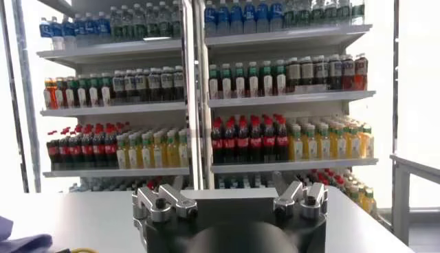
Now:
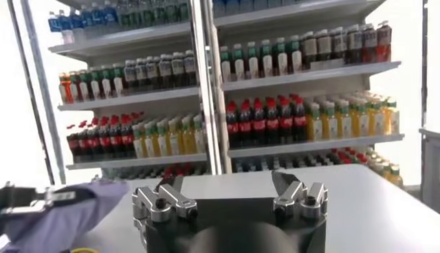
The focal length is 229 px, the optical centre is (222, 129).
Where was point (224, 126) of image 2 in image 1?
[209, 142]
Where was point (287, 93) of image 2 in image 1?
[271, 113]
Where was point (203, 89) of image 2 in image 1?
[191, 104]
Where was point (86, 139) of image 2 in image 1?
[67, 146]
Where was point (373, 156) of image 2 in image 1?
[350, 178]
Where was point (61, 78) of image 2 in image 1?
[47, 83]
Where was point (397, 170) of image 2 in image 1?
[371, 193]
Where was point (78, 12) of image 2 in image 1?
[71, 20]
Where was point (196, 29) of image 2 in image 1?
[187, 46]
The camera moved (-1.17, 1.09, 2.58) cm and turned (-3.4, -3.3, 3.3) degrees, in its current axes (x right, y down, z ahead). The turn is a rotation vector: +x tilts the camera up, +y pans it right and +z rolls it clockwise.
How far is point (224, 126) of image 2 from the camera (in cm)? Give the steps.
Same point in image 1: (209, 142)
Lens distortion: small
Without the rotation = (209, 142) rotated by (3.4, 3.3, -3.3) degrees = (223, 129)
Parallax in y = 129 - 126 = 3 px, too small to triangulate
Estimated depth ≈ 122.7 cm
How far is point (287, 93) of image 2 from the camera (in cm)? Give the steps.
Same point in image 1: (271, 113)
Lens distortion: small
Without the rotation = (271, 113) rotated by (3.4, 3.3, -3.3) degrees = (284, 96)
Parallax in x = 284 - 287 = -3 px, too small to triangulate
Estimated depth ≈ 146.7 cm
